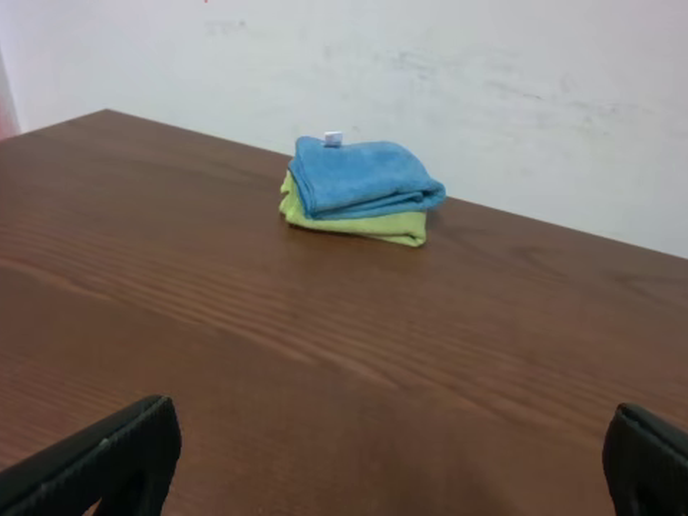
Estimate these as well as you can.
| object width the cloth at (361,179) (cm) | 14.4 |
